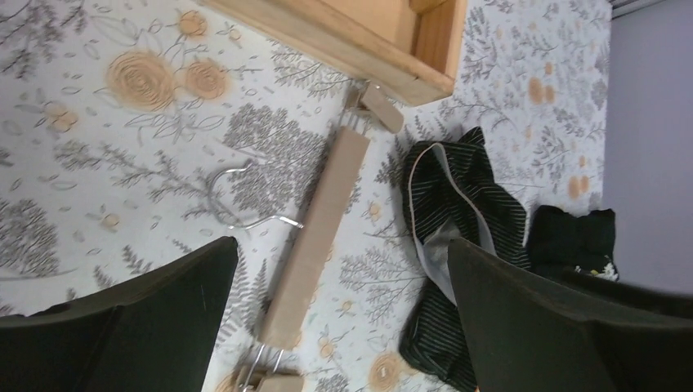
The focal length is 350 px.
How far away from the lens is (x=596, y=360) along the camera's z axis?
2.41 inches

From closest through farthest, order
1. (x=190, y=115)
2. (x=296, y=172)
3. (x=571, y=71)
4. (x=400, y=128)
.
(x=190, y=115) → (x=296, y=172) → (x=400, y=128) → (x=571, y=71)

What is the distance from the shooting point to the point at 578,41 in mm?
588

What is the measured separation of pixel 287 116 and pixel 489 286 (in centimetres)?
22.9

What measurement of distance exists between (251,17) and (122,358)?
25.4cm

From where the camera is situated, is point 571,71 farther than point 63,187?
Yes

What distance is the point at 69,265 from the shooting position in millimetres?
212

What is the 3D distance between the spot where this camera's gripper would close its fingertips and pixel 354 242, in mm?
182

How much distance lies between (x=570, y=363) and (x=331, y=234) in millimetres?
231

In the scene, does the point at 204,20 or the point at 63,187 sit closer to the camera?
the point at 63,187

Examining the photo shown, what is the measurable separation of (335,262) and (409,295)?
4.04 inches

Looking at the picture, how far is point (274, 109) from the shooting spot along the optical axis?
28.6 centimetres

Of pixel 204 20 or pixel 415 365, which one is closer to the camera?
pixel 204 20

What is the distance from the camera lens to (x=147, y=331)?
3.29 inches

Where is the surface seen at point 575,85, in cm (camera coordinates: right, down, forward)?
(38.1, -19.0, 58.3)

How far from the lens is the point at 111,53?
22.3 centimetres

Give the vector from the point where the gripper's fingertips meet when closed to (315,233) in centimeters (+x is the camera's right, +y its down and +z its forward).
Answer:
(-2.4, 0.8, 13.7)

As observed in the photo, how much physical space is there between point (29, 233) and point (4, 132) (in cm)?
5.9

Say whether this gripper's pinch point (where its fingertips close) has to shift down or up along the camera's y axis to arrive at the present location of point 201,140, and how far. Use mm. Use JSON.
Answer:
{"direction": "up", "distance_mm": 62}

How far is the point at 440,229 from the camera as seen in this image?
1.232 feet

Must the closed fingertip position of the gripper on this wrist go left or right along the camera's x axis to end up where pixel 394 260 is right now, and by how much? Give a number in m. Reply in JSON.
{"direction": "right", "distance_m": 0.050}

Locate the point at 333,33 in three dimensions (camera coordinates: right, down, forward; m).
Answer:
(-0.011, -0.123, 0.260)

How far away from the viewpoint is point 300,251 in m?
0.280

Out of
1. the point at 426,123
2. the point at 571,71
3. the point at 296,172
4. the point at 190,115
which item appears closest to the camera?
the point at 190,115

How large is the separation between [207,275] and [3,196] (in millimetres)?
167

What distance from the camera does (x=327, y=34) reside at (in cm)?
26.4

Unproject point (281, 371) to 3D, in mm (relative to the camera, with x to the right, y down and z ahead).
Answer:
(-55, 143, 290)
